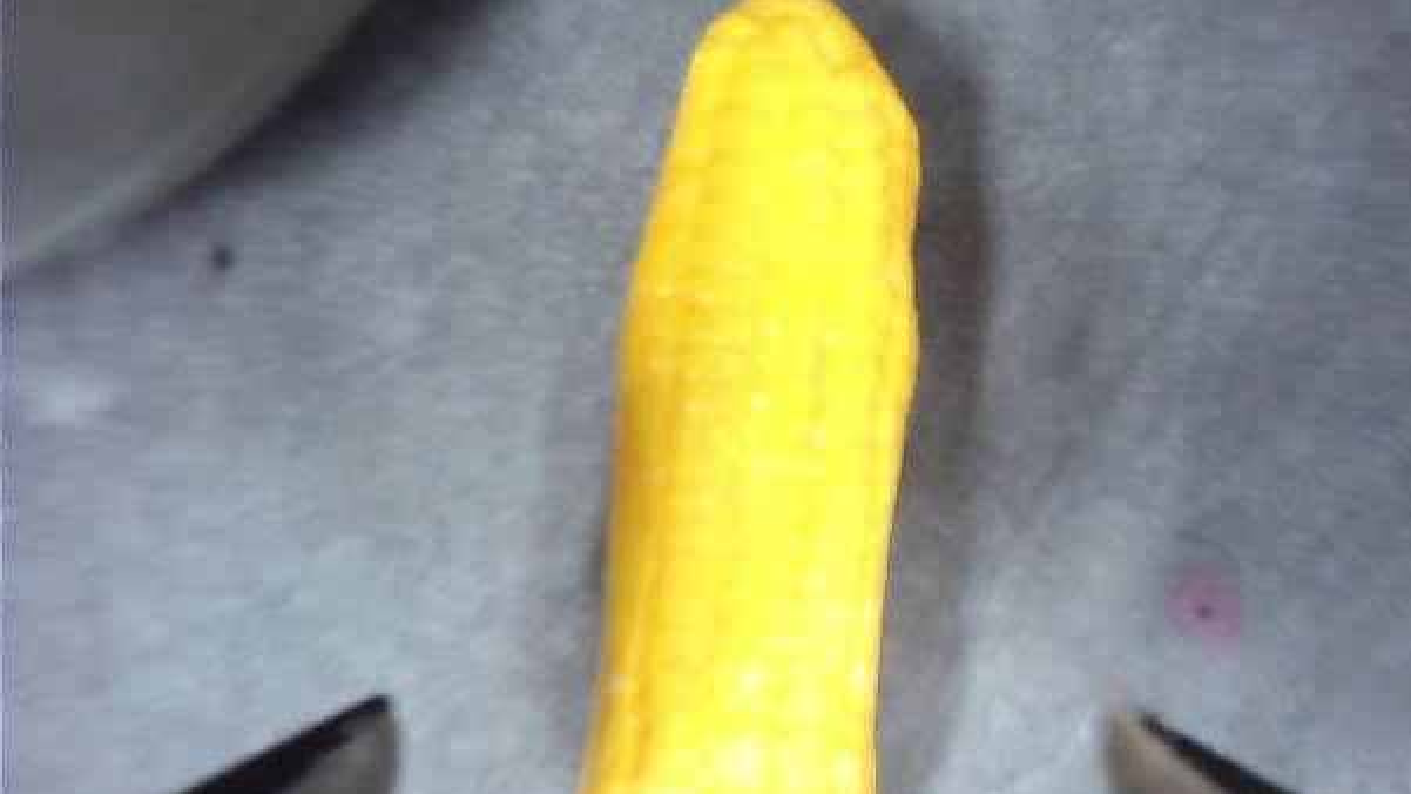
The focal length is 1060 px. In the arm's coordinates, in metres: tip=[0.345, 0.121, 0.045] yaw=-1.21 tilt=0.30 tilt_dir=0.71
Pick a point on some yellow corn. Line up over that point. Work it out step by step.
Yellow corn: pixel (768, 346)
Where the gripper would land: (769, 724)
Gap right in the image ~ 0.000 m
Gap up in the image ~ 0.047 m
Image right, in the arm's axes = (cos(yaw), sin(yaw)) = (cos(-1.21), sin(-1.21)) = (0.353, -0.936)
Image up, in the arm's axes = (-sin(yaw), cos(yaw)) = (0.936, 0.353)
Move = gap right * image right + gap up * image up = 0.000 * (0.353, -0.936) + 0.047 * (0.936, 0.353) = (0.044, 0.017) m
Goal = tip + move = (0.345, 0.121) + (0.044, 0.017) = (0.389, 0.138) m
Length of the move = sqrt(0.044**2 + 0.017**2) = 0.047 m
Lined up before the move (within 0.02 m)? 0.047 >= 0.02, so no
